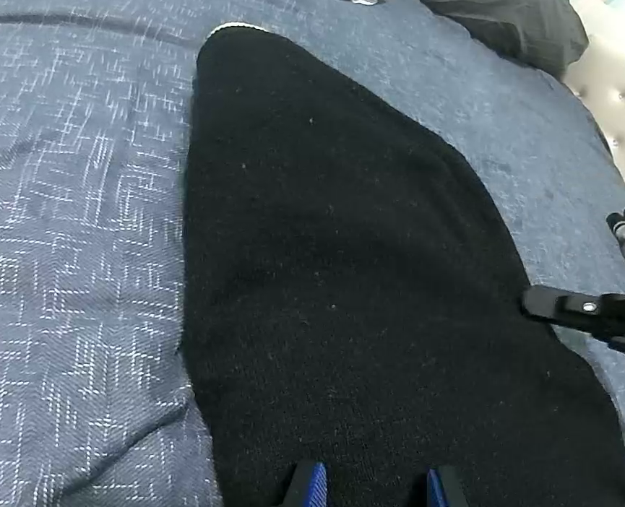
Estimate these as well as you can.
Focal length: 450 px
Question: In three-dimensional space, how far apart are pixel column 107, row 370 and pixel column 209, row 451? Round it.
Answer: 0.05 meters

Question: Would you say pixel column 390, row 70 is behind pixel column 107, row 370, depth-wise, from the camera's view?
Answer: Yes

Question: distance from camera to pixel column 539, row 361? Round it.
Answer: 0.19 meters

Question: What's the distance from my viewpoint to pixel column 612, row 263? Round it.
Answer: 0.51 meters

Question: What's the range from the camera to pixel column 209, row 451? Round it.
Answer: 0.14 meters

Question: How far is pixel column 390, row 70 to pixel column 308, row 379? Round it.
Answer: 0.41 meters

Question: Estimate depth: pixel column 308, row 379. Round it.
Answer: 0.13 meters

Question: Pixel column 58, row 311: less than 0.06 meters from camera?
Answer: No

